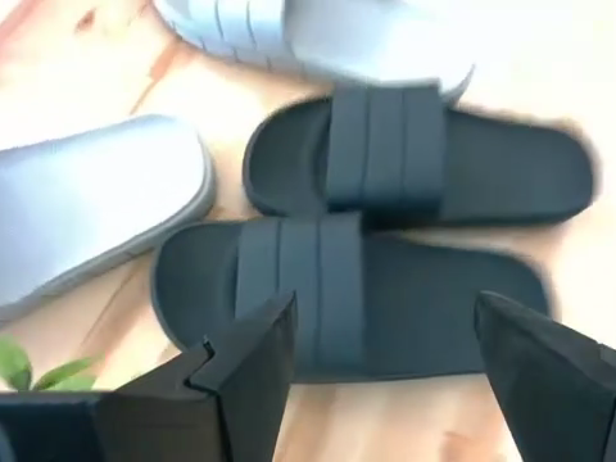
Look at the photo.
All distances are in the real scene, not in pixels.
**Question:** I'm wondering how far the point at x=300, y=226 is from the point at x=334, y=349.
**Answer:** 7 cm

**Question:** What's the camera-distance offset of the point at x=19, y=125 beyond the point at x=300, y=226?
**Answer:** 5 cm

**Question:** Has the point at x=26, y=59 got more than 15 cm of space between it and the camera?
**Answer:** yes

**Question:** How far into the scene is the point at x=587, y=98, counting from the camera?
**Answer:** 33 cm

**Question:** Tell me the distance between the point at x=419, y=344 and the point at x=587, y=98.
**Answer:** 26 cm

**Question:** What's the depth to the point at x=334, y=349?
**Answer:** 21 cm

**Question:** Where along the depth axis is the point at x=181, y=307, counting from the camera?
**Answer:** 24 cm

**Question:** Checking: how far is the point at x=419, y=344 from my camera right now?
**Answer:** 25 cm

